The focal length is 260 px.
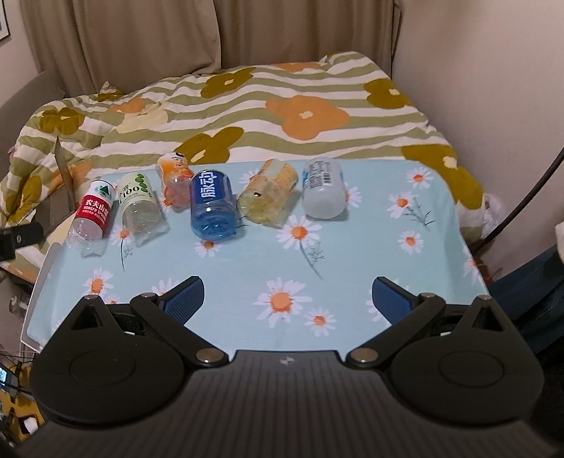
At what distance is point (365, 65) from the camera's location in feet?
3.487

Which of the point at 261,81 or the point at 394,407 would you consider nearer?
the point at 394,407

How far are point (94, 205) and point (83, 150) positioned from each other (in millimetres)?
806

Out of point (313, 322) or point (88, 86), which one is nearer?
point (313, 322)

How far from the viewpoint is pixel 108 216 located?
0.401 meters

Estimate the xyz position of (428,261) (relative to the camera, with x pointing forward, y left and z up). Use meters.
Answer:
(0.320, -0.197, -0.062)

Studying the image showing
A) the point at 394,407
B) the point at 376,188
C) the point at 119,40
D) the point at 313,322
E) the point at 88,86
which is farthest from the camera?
the point at 88,86

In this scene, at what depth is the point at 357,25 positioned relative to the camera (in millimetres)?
1161

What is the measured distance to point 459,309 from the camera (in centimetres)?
7.5

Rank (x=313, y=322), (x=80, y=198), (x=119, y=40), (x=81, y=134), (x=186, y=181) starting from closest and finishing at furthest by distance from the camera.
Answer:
(x=313, y=322), (x=186, y=181), (x=80, y=198), (x=81, y=134), (x=119, y=40)

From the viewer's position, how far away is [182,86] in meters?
1.104

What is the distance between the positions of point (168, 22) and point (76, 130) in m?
0.723

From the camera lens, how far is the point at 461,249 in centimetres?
27.9

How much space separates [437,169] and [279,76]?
0.821m

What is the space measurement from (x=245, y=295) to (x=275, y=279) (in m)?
0.042

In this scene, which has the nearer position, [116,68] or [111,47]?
[111,47]

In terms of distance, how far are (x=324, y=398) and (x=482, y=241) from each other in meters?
0.747

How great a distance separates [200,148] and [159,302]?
0.772 metres

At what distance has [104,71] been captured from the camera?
3.869 ft

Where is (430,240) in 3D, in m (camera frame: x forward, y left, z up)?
(0.340, -0.212, -0.035)

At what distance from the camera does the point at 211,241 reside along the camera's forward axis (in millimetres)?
359

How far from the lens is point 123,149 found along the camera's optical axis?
84.3 cm

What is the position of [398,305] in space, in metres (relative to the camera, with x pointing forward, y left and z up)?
(0.099, -0.048, -0.038)
